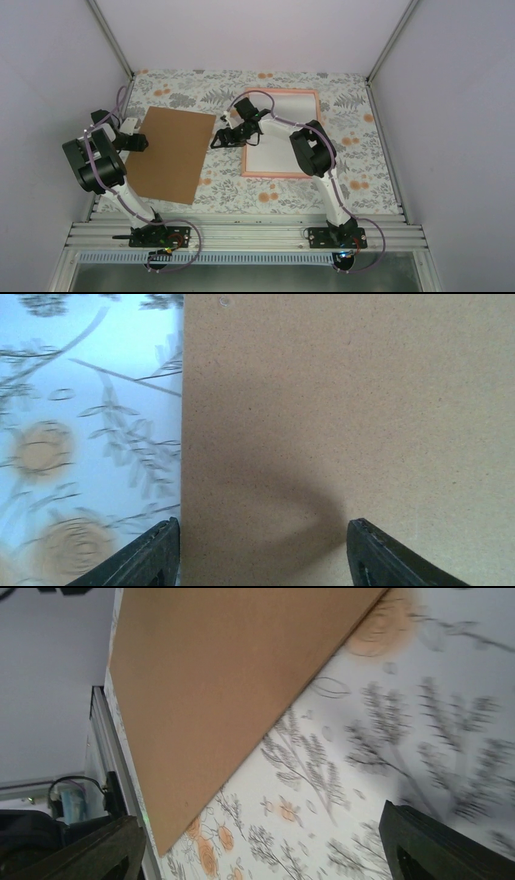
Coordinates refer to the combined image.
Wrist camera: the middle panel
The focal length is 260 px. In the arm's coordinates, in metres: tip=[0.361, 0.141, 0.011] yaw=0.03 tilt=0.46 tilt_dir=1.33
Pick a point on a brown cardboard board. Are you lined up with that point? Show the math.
Brown cardboard board: pixel (346, 415)
Where the gripper would land: (262, 532)
Error right in the image ≈ 0.033 m
Error up in the image ≈ 0.043 m
Image right, in the arm's axes = (cos(yaw), sin(yaw)) = (cos(0.03), sin(0.03)) = (1.000, 0.030)
Image up, in the arm's axes = (-sin(yaw), cos(yaw)) = (-0.030, 1.000)
Move = error right × image right + error up × image up = 0.033 × (1.000, 0.030) + 0.043 × (-0.030, 1.000) = (0.032, 0.044) m
Goal = tip + move = (0.361, 0.141) + (0.032, 0.044) = (0.393, 0.185) m
Distance to move = √(0.032² + 0.044²) = 0.054 m
Lined up (within 0.02 m)? 0.054 ≥ 0.02, so no
